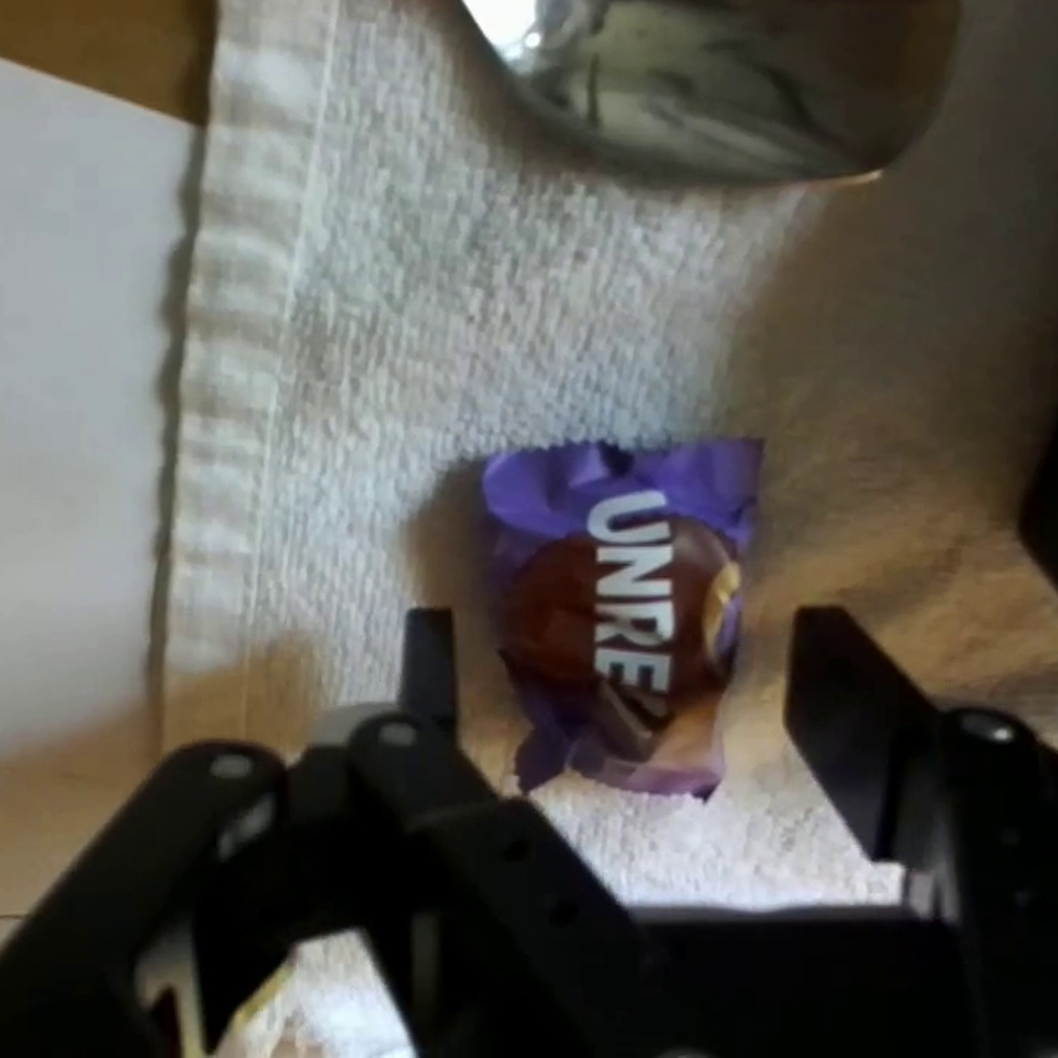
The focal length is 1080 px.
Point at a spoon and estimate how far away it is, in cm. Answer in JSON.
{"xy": [731, 90], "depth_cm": 14.5}
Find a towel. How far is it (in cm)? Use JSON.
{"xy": [469, 296], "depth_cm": 16.3}
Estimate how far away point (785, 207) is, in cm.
16.0
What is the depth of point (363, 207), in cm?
15.7
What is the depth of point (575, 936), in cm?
8.4
